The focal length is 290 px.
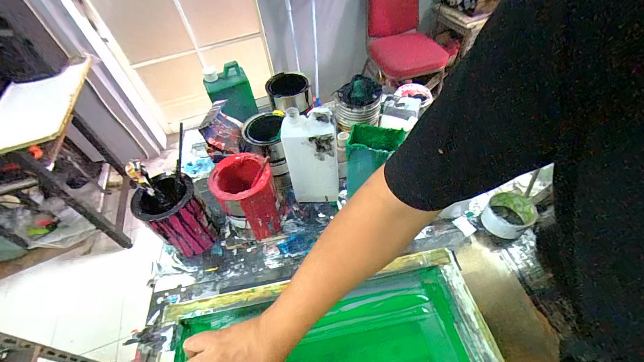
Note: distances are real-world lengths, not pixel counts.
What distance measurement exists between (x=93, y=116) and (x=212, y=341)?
5.875 feet

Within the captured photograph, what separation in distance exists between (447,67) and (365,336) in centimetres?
181.2

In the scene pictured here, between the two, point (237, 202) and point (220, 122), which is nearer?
point (237, 202)

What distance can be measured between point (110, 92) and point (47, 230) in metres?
0.817

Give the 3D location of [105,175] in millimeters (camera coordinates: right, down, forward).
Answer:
(-1222, -33, 1617)

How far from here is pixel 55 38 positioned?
52.13 inches

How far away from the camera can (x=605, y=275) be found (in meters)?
0.461

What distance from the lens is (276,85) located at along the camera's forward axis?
0.715 metres

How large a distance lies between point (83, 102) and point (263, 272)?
162.5cm

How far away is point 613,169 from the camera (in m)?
0.471

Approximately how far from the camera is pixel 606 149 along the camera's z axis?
47.2cm

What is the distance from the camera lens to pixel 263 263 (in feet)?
1.859

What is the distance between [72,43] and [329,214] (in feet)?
5.411

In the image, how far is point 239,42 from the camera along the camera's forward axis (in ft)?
6.627

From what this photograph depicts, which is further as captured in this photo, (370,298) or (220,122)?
(220,122)

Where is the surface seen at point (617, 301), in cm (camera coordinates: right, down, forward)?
(45.1, 18.4, 43.7)

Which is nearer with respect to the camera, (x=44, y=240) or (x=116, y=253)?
(x=44, y=240)

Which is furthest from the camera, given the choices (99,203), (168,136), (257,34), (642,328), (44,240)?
(168,136)

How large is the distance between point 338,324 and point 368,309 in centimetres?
5.7

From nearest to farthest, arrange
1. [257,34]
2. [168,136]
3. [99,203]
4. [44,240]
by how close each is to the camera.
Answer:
1. [44,240]
2. [99,203]
3. [257,34]
4. [168,136]

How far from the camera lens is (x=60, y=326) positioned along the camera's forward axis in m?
1.533

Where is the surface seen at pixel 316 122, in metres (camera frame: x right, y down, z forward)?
(-0.009, -0.100, 0.494)

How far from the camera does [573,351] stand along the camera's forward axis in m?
0.434
